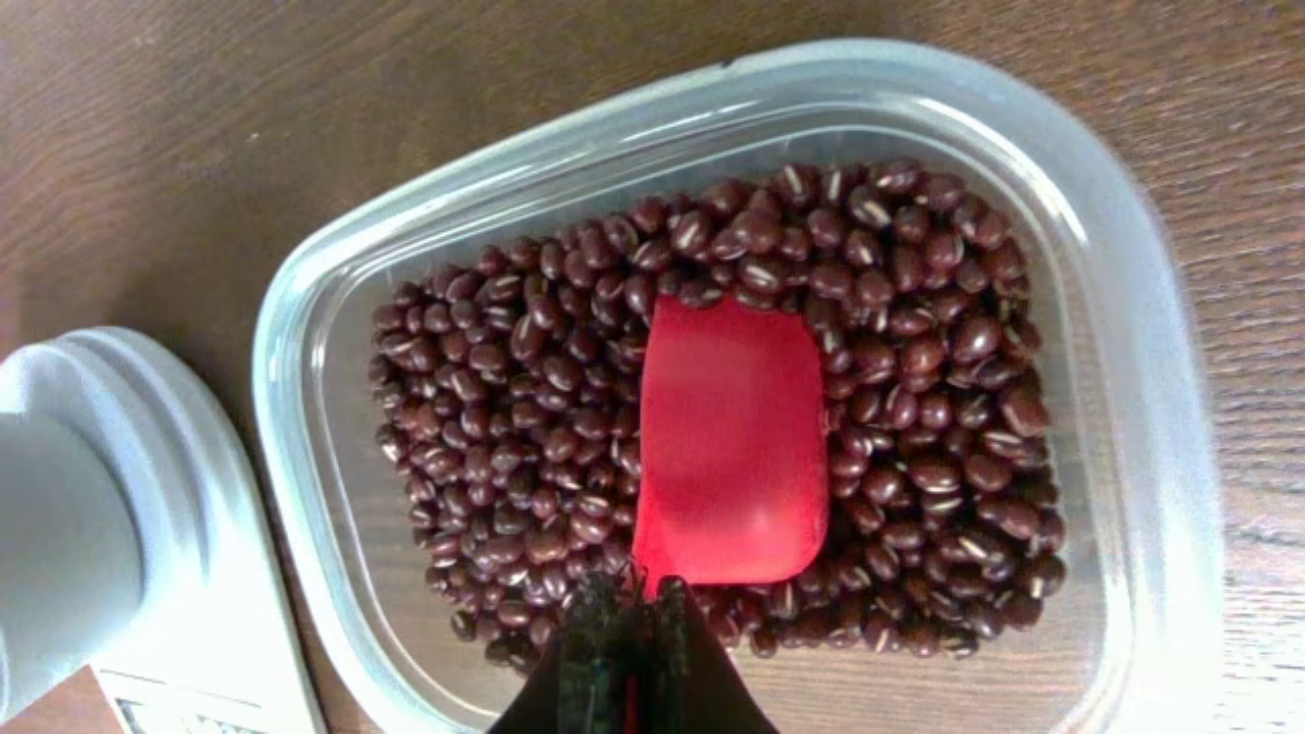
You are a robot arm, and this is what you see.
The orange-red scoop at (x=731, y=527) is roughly 3.1cm across.
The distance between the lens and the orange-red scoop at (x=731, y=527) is 10.5cm.
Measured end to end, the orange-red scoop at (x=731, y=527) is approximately 4.8cm.
